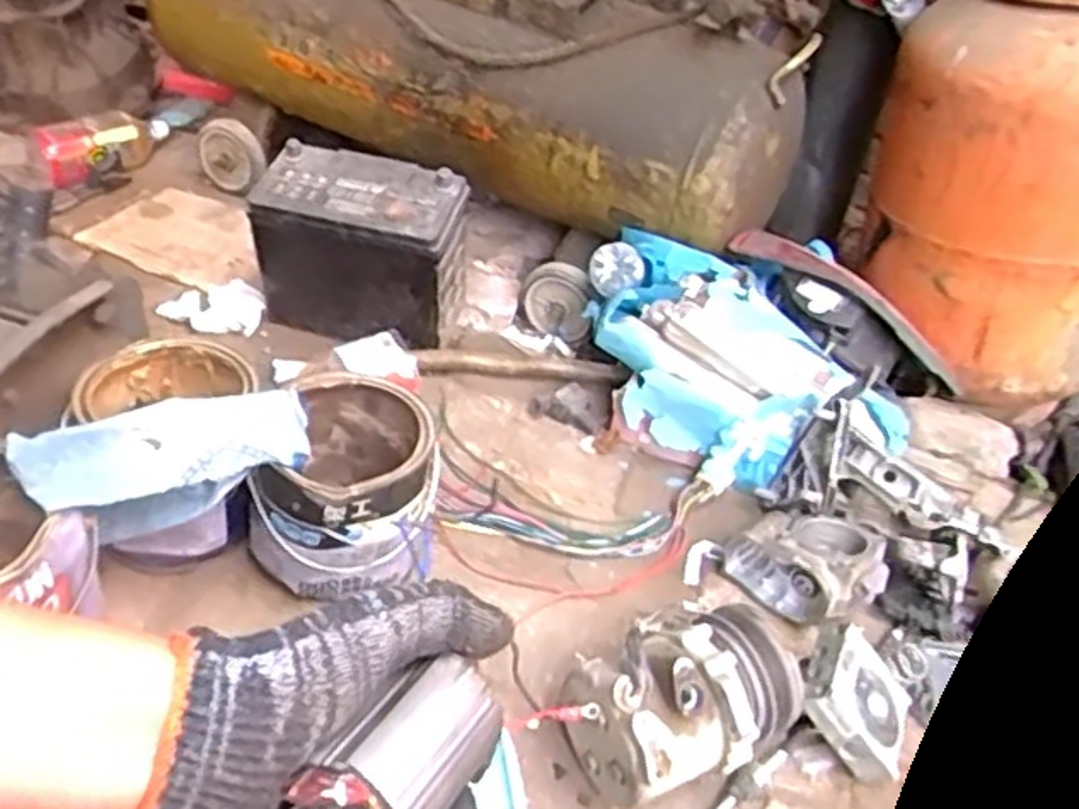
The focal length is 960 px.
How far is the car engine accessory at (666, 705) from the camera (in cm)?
72.2
